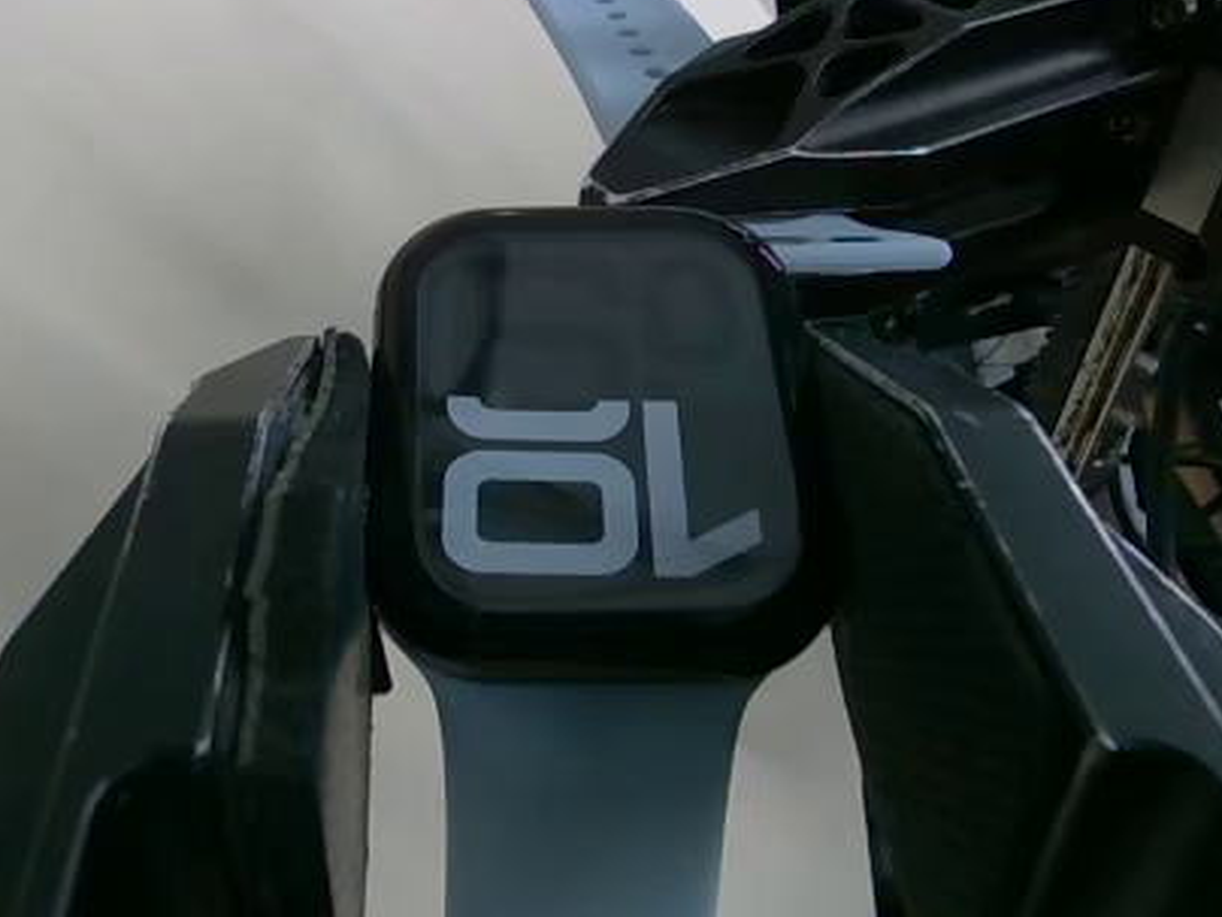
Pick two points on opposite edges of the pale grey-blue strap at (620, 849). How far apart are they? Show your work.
Real size ≈ 2.0 cm
Opposite edges: (448, 843), (720, 853)
Apparent size = √((720 - 448)² + (853 - 843)²) = 272 px
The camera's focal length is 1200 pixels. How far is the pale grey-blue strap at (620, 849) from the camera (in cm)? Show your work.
Distance from the camera = focal length × real size / apparent size = 1200 × 2.0 / 272 = 8.8 cm
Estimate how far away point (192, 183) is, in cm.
19.9
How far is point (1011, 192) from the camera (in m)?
0.122
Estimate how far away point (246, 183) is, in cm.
20.9
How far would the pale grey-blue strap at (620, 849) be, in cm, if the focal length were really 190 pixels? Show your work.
Distance from the camera = focal length × real size / apparent size = 190 × 2.0 / 272 = 1.4 cm
